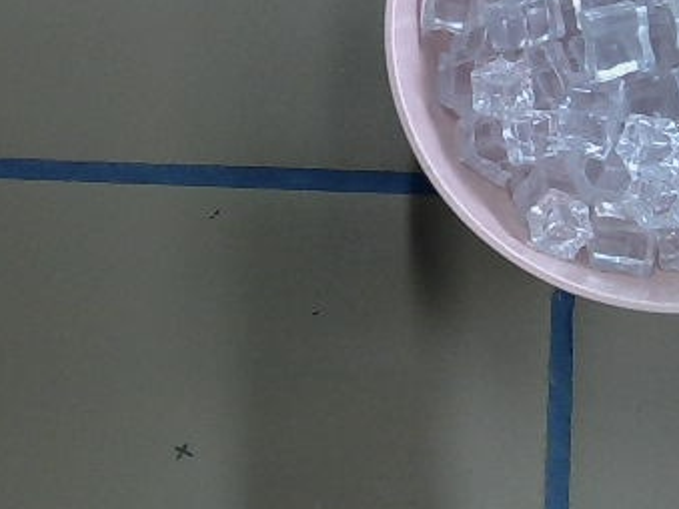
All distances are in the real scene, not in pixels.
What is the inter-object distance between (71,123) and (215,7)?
8.8 cm

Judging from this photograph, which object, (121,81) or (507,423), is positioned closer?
(507,423)

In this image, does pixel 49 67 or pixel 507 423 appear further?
pixel 49 67

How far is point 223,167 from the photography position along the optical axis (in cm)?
43.6

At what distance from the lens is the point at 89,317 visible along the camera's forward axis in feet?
1.460

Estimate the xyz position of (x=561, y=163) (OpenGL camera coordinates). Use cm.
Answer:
(8.6, 3.5, -35.2)

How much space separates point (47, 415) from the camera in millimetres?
447

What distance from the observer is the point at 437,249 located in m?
0.418

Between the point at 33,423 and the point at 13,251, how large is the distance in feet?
0.264

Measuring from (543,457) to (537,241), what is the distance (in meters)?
0.111

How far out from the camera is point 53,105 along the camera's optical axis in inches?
17.74

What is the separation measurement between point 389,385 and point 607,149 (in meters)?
0.147

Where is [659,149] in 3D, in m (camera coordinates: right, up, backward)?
(0.121, 0.039, -0.340)

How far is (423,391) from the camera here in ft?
1.370

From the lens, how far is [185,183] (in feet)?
1.440

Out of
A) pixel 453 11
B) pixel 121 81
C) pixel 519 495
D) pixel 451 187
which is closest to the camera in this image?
pixel 451 187

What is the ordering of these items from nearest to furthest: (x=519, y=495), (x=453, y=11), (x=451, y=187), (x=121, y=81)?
1. (x=451, y=187)
2. (x=453, y=11)
3. (x=519, y=495)
4. (x=121, y=81)

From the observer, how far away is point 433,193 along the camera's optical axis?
0.419 m

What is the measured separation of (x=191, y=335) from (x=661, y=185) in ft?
0.724

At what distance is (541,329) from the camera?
409mm

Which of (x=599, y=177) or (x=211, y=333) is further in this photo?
(x=211, y=333)

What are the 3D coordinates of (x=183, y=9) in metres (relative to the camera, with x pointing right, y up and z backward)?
(-0.075, 0.117, -0.441)

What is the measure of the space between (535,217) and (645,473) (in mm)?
130
